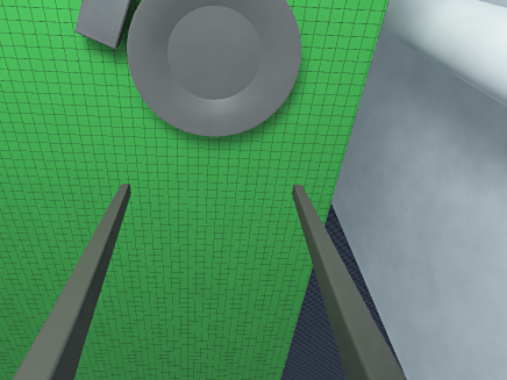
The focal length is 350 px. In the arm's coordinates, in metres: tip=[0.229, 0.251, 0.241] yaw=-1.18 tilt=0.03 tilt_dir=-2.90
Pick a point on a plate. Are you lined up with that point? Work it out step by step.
Plate: at (214, 49)
Spot straight below the gripper: (213, 40)
Error right in the image: about 0.001 m
Error up in the image: about -0.008 m
Image right, in the arm's axes = (cos(yaw), sin(yaw)) = (cos(-1.18), sin(-1.18)) = (0.381, -0.925)
Image up, in the arm's axes = (-sin(yaw), cos(yaw)) = (0.925, 0.381)
Move = error right * image right + error up * image up = 0.001 * (0.381, -0.925) + (-0.008) * (0.925, 0.381) = (-0.007, -0.004) m
New position = tip + move = (0.229, 0.251) + (-0.007, -0.004) = (0.222, 0.247) m
Length of the move = sqrt((-0.007)^2 + (-0.004)^2) = 0.008 m
Lined up (within 0.02 m)? 0.008 < 0.02, so yes
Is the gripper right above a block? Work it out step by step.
Block: at (106, 4)
Spot straight below the gripper: (213, 40)
Error right in the image: about -0.092 m
Error up in the image: about 0.035 m
Image right, in the arm's axes = (cos(yaw), sin(yaw)) = (cos(-1.18), sin(-1.18)) = (0.381, -0.925)
Image up, in the arm's axes = (-sin(yaw), cos(yaw)) = (0.925, 0.381)
Move = error right * image right + error up * image up = -0.092 * (0.381, -0.925) + 0.035 * (0.925, 0.381) = (-0.003, 0.098) m
New position = tip + move = (0.229, 0.251) + (-0.003, 0.098) = (0.226, 0.349) m
Length of the move = sqrt((-0.003)^2 + 0.098^2) = 0.098 m
Lined up (within 0.02 m)? 0.098 >= 0.02, so no
